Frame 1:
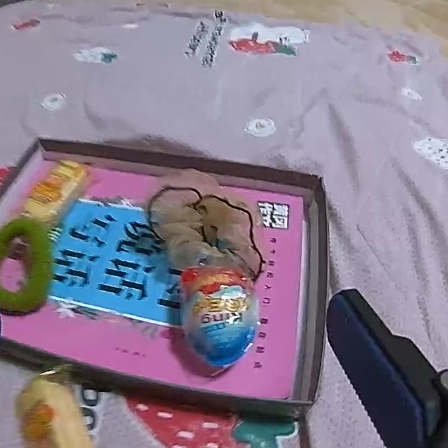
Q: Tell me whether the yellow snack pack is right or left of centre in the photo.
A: left
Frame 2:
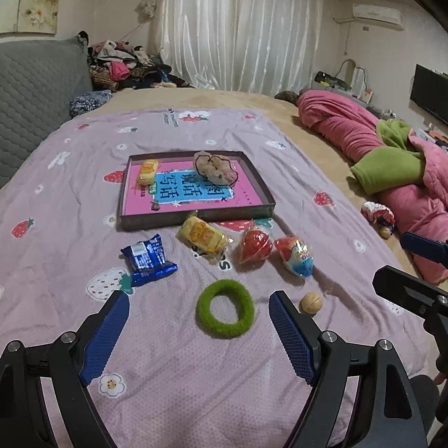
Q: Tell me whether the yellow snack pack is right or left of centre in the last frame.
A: left
